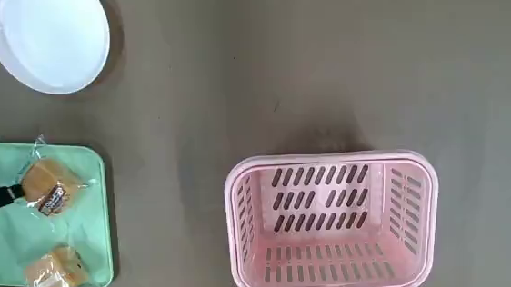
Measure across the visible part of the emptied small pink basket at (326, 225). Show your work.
Actual size ≈ 27.2 cm
Opposite edges: (228, 230), (434, 220)
Apparent size = sqrt((434 - 228)^2 + (230 - 220)^2) = 206 px
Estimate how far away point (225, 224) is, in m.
0.621
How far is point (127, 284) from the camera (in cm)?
65.6
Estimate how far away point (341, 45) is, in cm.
54.3
